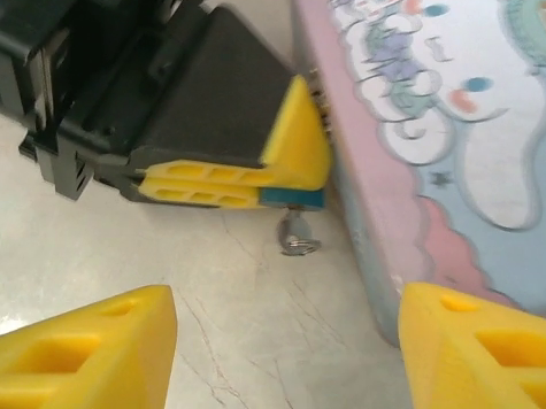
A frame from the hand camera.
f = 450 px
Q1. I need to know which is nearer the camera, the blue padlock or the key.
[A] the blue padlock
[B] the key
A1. [A] the blue padlock

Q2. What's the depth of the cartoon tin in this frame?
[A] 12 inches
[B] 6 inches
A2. [B] 6 inches

